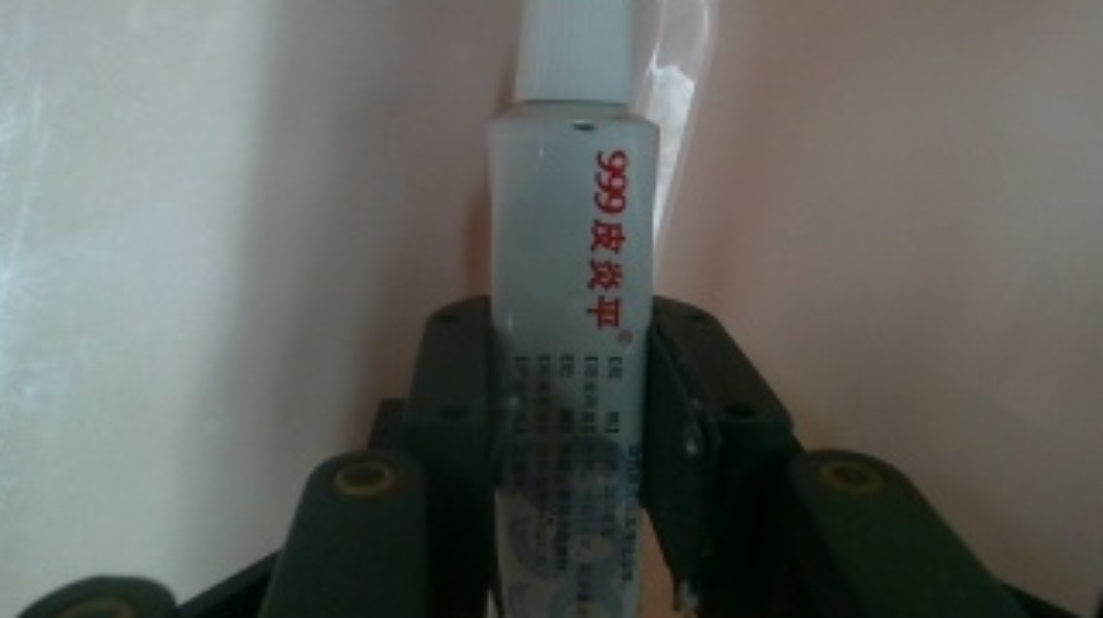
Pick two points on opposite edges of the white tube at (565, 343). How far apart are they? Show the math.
Real size ≈ 1.8 cm
Endpoints: (494, 342), (642, 346)
Size in pixels = √((642 - 494)² + (346 - 342)²) = 148 px
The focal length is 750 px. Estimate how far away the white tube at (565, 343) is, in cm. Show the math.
Depth = focal length × real size / size in pixels = 750 × 1.8 / 148 = 9.1 cm
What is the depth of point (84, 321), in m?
0.112
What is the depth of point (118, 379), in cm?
11.5
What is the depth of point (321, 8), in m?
0.116
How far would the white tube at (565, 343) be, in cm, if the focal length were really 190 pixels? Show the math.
Depth = focal length × real size / size in pixels = 190 × 1.8 / 148 = 2.3 cm
